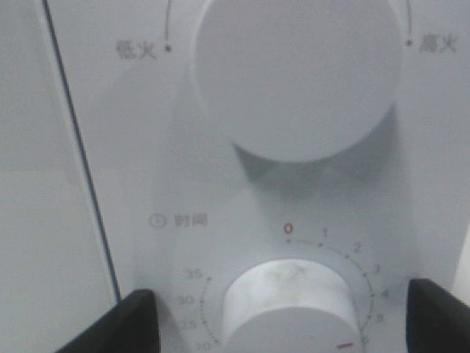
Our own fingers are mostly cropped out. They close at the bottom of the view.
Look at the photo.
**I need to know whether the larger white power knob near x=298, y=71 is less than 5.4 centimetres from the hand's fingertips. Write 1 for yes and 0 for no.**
0

